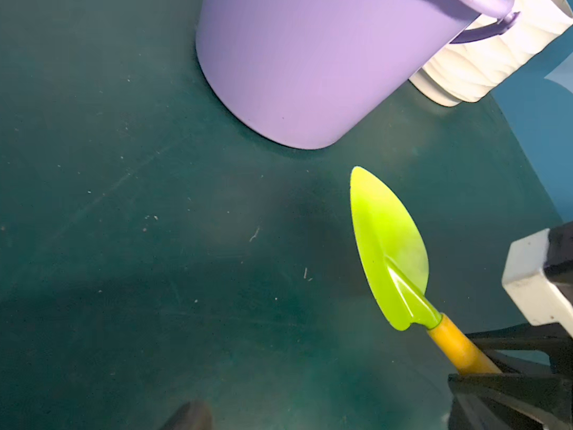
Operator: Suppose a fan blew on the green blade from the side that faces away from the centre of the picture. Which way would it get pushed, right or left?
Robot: left
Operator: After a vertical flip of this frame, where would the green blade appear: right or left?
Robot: right
